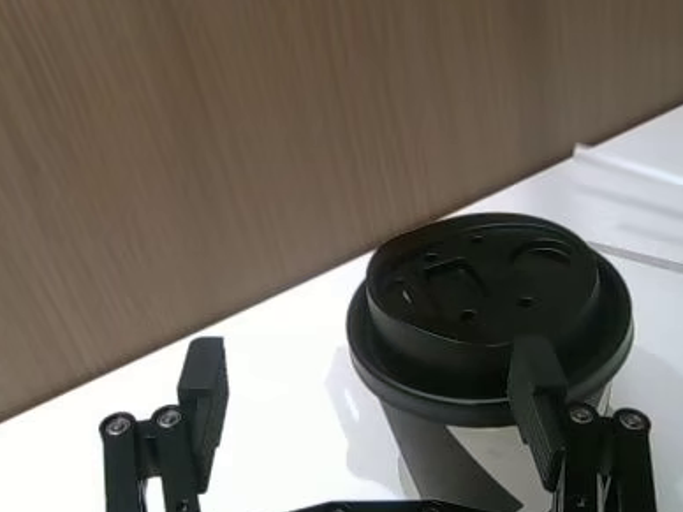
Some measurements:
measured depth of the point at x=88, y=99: 306 mm
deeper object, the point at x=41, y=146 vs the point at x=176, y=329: The point at x=176, y=329
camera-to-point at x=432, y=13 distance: 355 mm
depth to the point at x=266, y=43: 326 mm
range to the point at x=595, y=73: 429 mm
